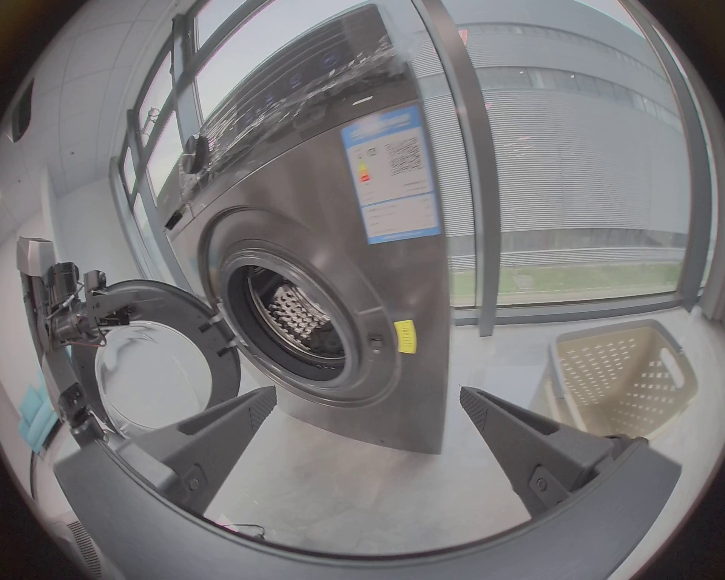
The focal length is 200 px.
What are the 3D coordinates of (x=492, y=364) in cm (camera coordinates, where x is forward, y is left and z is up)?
(63.3, -49.4, -28.6)

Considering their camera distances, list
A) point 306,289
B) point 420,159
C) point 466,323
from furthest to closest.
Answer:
point 466,323
point 306,289
point 420,159

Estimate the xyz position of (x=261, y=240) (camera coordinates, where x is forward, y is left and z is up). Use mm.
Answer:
(253, 142, 70)

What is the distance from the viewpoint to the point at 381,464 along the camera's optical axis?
45.2cm

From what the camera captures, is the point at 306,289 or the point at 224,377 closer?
the point at 306,289

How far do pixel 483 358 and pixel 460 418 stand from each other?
272mm

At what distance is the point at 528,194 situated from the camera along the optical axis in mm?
538

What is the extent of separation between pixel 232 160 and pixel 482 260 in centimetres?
76.1

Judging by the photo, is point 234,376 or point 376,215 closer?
point 376,215

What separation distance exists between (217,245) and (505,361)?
0.939 m

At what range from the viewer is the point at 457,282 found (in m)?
0.811

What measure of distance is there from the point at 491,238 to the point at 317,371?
0.670 metres

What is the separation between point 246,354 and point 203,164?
46.2cm

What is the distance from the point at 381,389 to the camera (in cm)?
32.5

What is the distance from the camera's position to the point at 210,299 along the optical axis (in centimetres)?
40.3

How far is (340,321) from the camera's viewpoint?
27.0 cm

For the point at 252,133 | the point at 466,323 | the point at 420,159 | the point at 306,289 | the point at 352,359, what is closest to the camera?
the point at 420,159

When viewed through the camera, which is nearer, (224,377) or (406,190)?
(406,190)

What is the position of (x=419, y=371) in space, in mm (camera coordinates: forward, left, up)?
(263, -81, -118)

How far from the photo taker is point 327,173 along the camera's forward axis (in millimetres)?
167

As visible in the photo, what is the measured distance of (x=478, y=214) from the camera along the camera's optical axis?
591mm

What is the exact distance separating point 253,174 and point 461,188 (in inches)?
26.80

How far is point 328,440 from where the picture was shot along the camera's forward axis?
55.2 centimetres
